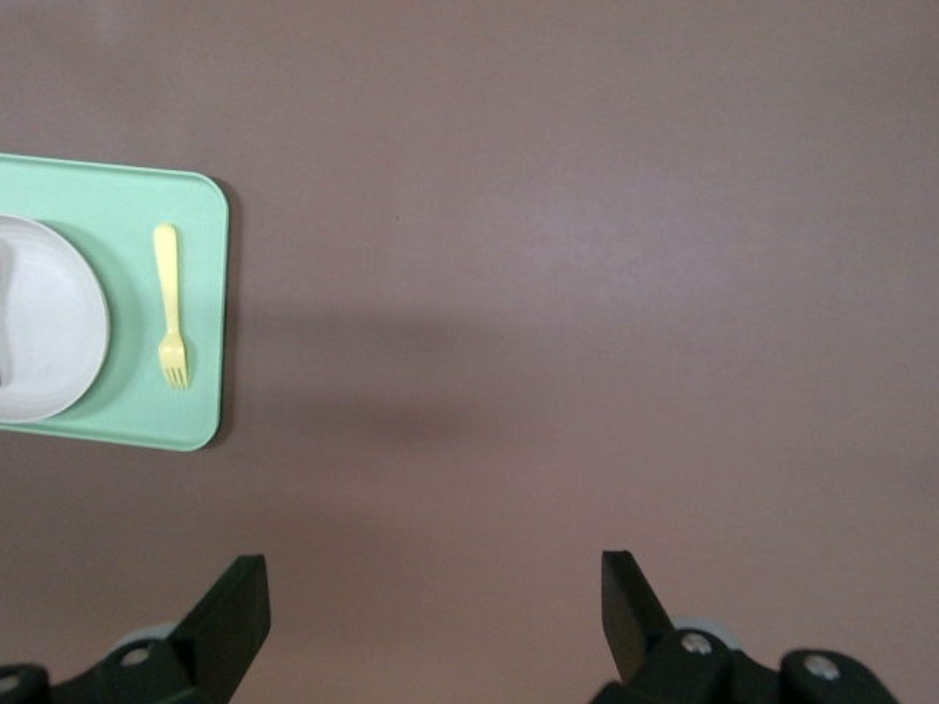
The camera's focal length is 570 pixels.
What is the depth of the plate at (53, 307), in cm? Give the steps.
True size: about 17.9 cm
Edges: (54, 230), (54, 414)
Apparent size = 414 - 230 = 184 px
Depth = focal length * true size / apparent size = 570 * 17.9 / 184 = 55.5 cm
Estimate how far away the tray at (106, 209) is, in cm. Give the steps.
True size: about 26.7 cm
Edges: (102, 440), (115, 166)
Apparent size = sqrt((115 - 102)^2 + (440 - 166)^2) = 274 px
Depth = focal length * true size / apparent size = 570 * 26.7 / 274 = 55.5 cm
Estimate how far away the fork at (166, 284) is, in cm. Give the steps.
True size: about 15.8 cm
Edges: (162, 223), (174, 388)
Apparent size = sqrt((174 - 162)^2 + (388 - 223)^2) = 165 px
Depth = focal length * true size / apparent size = 570 * 15.8 / 165 = 54.6 cm
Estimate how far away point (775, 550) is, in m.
0.539
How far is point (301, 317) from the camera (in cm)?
53.8
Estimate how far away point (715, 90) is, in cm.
48.9
